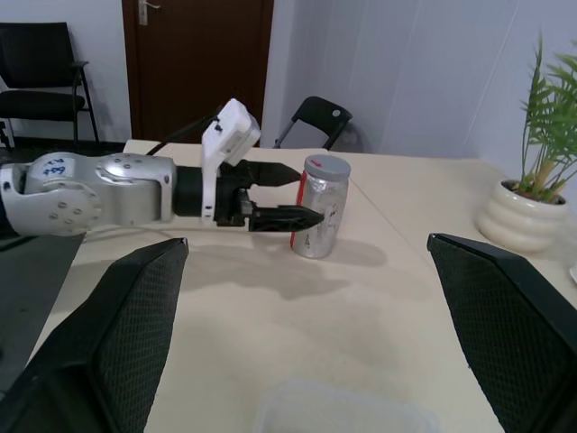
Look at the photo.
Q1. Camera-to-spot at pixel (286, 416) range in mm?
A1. 228 millimetres

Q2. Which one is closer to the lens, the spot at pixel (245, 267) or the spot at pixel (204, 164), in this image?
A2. the spot at pixel (204, 164)

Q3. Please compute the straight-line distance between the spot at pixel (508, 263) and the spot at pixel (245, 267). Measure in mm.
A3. 301 millimetres

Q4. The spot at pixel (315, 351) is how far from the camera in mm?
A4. 280 millimetres

